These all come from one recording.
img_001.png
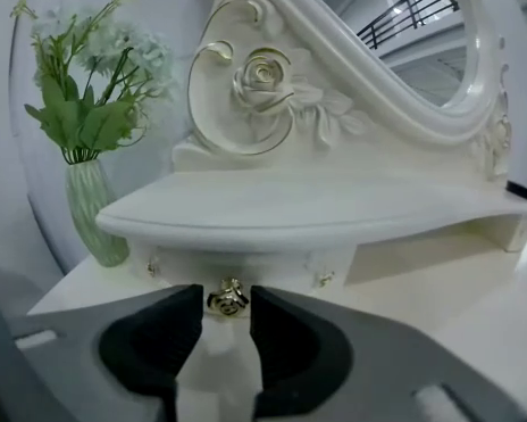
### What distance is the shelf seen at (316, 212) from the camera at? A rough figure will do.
4 inches

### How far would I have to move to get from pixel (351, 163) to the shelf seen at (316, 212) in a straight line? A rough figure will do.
6 inches

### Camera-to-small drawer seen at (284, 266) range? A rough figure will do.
5 inches

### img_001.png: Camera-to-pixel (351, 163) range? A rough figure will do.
8 inches

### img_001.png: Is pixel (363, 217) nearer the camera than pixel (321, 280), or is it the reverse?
pixel (363, 217)

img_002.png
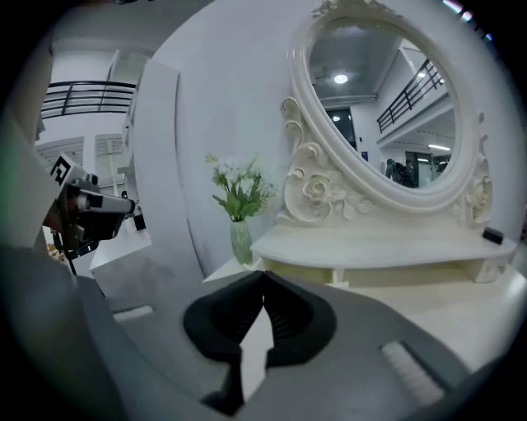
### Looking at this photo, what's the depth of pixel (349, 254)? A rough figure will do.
7 inches

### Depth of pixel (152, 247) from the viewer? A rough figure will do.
21 inches

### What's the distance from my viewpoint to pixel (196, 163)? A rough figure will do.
22 inches

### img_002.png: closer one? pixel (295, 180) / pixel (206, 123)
pixel (295, 180)

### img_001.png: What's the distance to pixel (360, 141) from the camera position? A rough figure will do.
8 inches

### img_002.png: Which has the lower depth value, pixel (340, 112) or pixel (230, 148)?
pixel (340, 112)

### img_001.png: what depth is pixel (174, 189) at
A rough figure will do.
5 inches

